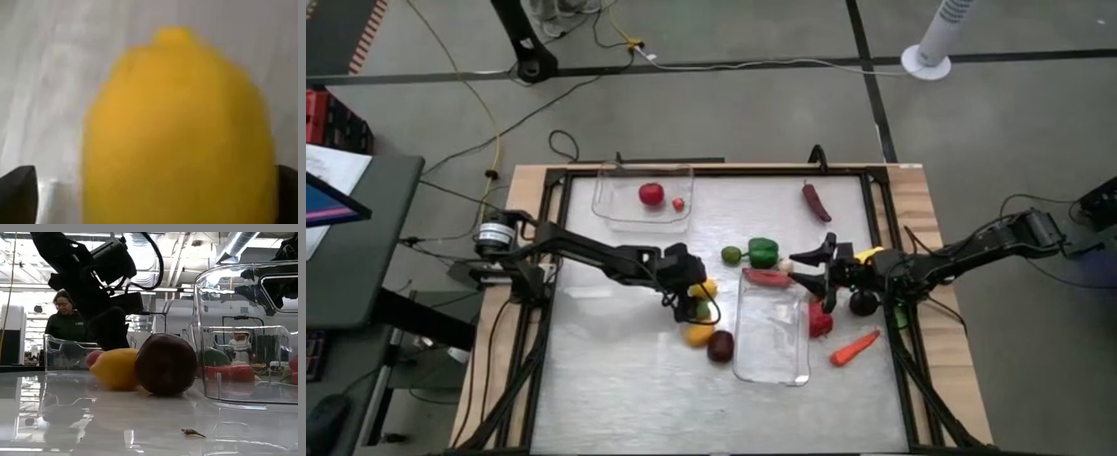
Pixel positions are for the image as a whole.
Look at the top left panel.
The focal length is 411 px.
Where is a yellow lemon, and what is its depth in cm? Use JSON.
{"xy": [179, 169], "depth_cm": 8.3}
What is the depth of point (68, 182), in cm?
13.2
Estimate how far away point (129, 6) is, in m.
0.147
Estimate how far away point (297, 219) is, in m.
0.090
